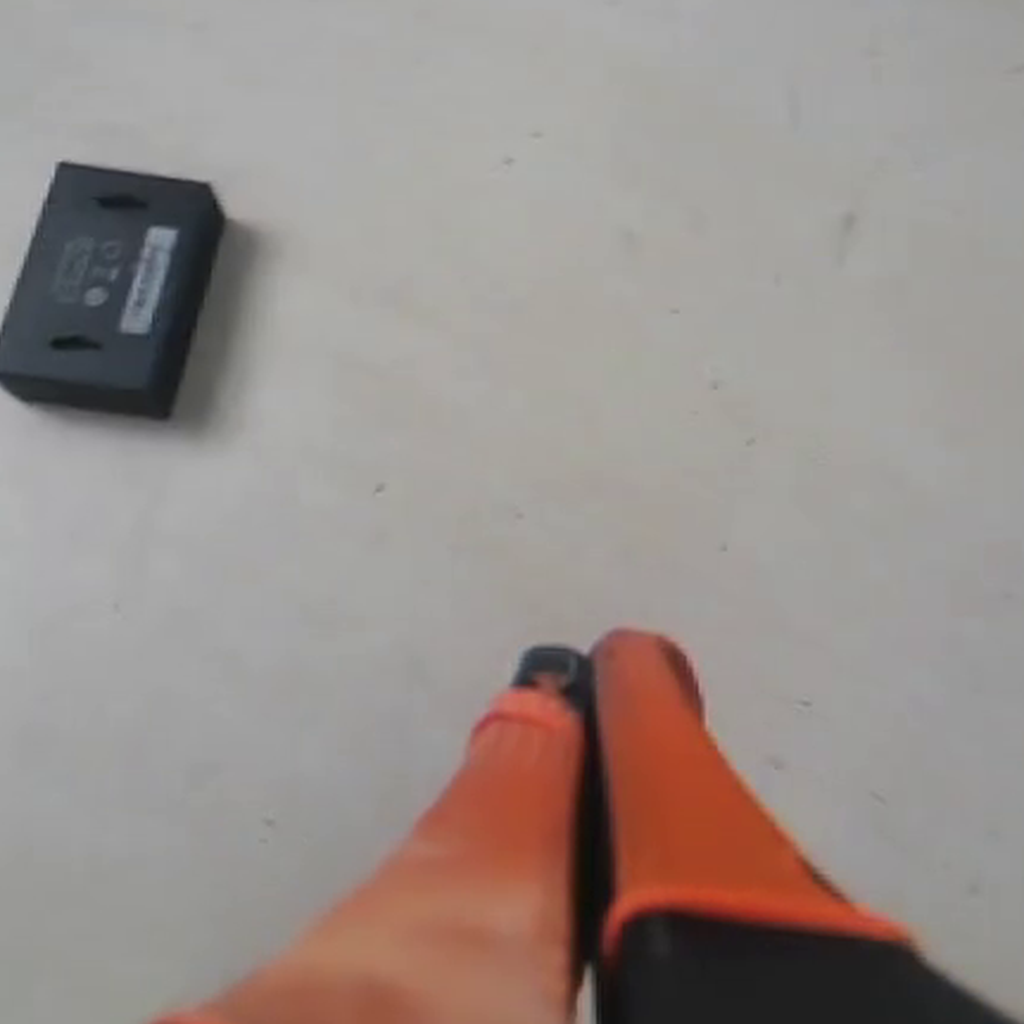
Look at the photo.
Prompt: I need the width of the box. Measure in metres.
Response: roughly 0.06 metres

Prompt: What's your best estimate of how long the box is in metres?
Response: roughly 0.09 metres

